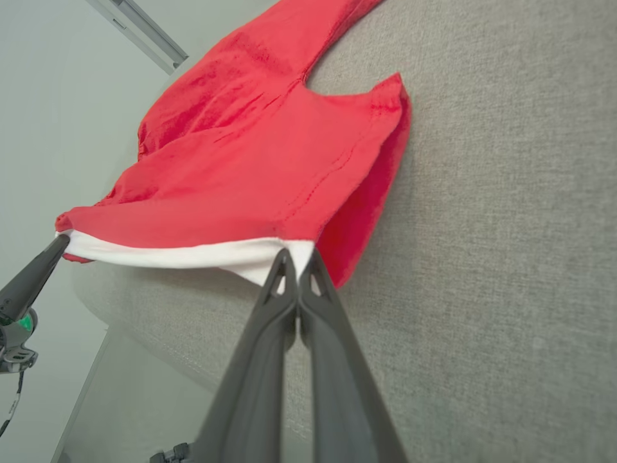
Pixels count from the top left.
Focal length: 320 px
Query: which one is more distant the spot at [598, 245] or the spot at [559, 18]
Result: the spot at [559, 18]
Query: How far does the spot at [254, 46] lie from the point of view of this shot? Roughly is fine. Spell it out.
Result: three hundred two millimetres
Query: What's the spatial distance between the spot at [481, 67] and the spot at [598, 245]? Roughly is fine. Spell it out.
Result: one hundred eight millimetres
